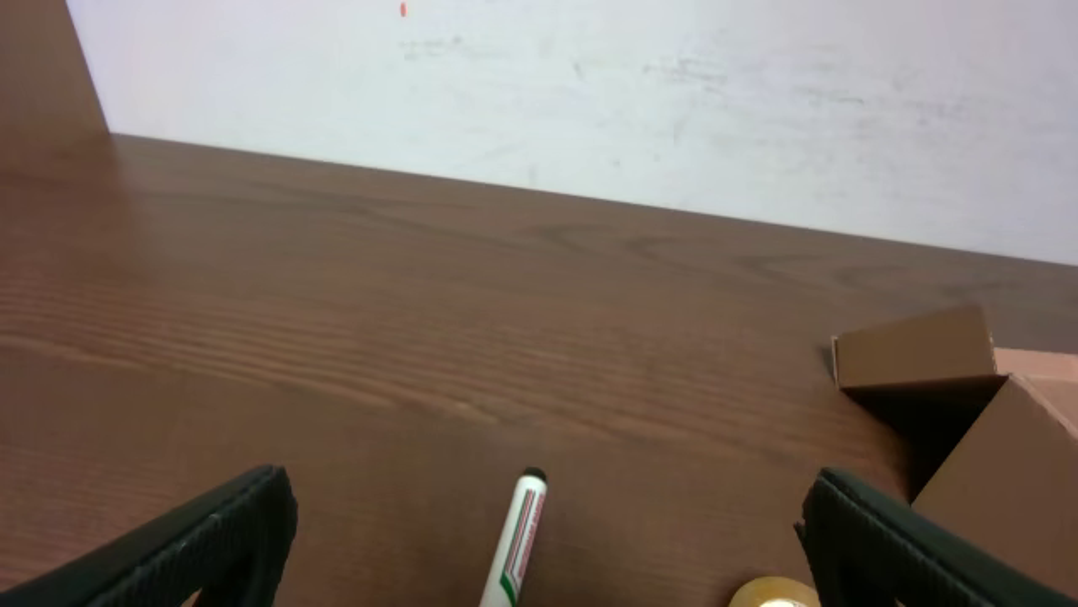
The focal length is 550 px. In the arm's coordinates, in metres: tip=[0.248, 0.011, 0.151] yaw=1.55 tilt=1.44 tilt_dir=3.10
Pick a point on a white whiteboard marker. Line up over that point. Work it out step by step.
White whiteboard marker: at (529, 494)
Going straight down, the gripper lands: below the image
Offset right in the image ≈ 0.010 m
Offset up in the image ≈ 0.111 m
Image right, in the arm's axes = (cos(yaw), sin(yaw)) = (cos(1.55), sin(1.55)) = (0.021, 1.000)
Image up, in the arm's axes = (-sin(yaw), cos(yaw)) = (-1.000, 0.021)
Move = offset right × image right + offset up × image up = 0.010 × (0.021, 1.000) + 0.111 × (-1.000, 0.021) = (-0.111, 0.012) m
New position = tip + move = (0.248, 0.011) + (-0.111, 0.012) = (0.137, 0.023) m
Length of the move = √((-0.111)² + 0.012²) = 0.112 m
Lined up before the move (within 0.02 m)? 0.112 ≥ 0.02, so no
